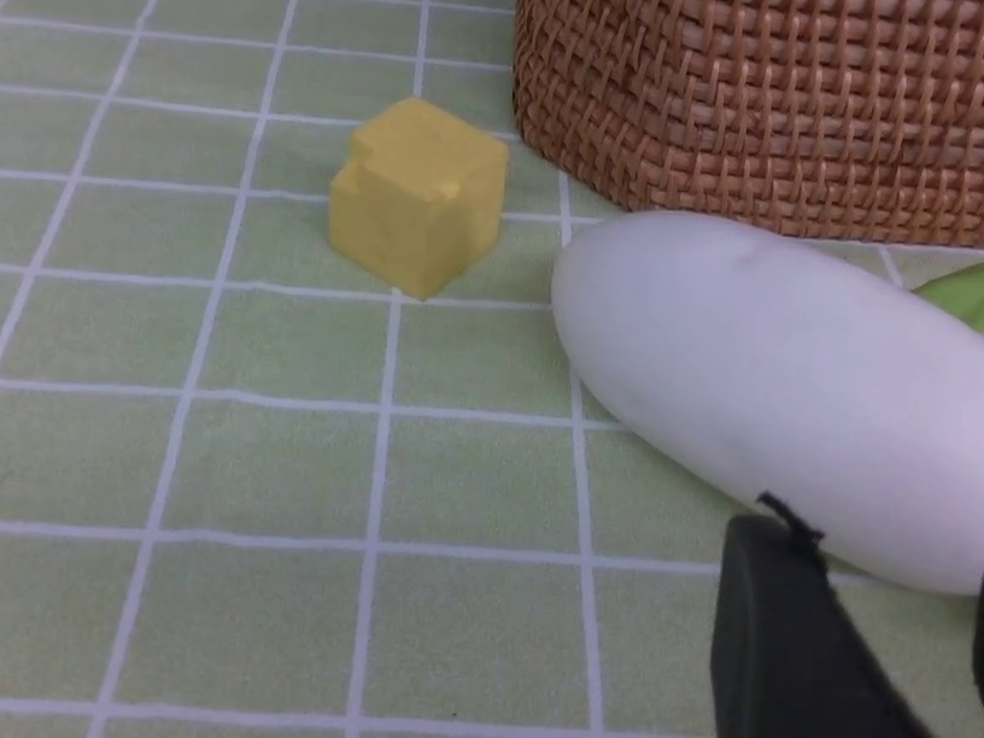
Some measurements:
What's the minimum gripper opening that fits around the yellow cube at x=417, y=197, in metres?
0.047 m
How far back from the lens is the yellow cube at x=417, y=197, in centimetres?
26.6 cm
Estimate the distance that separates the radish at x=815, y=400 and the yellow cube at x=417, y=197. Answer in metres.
0.107 m
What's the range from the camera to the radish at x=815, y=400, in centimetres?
21.1 cm
